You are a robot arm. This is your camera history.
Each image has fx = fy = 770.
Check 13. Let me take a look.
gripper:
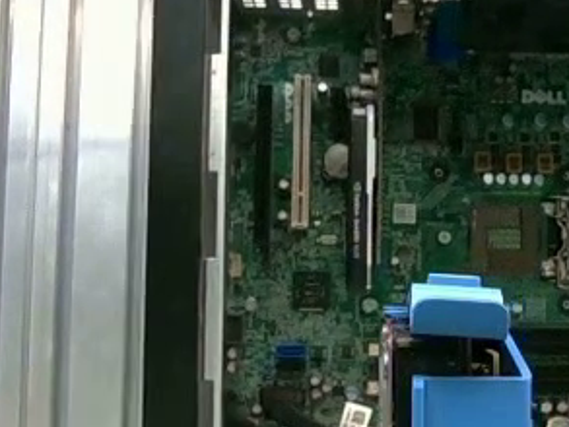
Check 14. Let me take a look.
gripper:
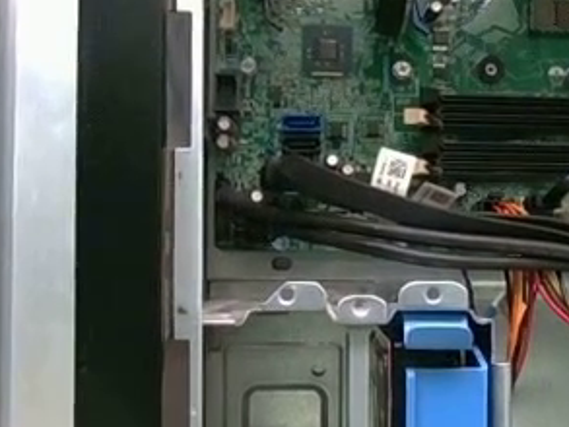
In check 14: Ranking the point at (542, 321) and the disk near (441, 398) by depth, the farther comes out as the point at (542, 321).
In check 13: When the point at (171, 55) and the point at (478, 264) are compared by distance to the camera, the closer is the point at (171, 55).
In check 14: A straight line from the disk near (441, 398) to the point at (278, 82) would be 187 mm long.
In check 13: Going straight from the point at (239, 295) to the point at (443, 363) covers 314 mm.
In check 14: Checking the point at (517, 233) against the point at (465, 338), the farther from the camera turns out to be the point at (517, 233).
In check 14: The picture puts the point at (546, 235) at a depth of 264 mm.
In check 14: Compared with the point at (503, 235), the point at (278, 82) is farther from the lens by 75 mm.
